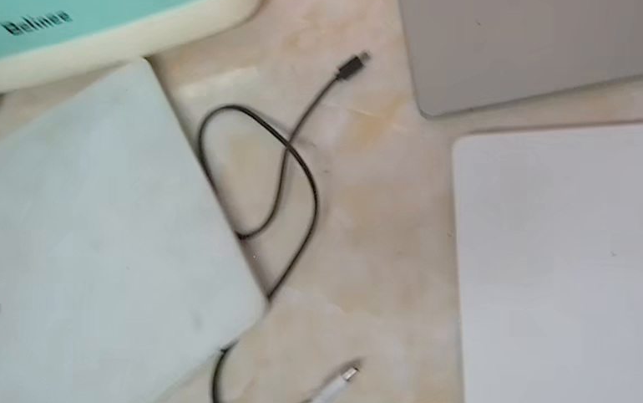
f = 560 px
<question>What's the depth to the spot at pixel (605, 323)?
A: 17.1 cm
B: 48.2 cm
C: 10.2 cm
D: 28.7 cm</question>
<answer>D</answer>
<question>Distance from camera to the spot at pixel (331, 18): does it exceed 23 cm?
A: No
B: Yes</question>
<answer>B</answer>
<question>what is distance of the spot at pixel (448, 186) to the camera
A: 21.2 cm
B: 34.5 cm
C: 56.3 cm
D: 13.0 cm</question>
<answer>B</answer>
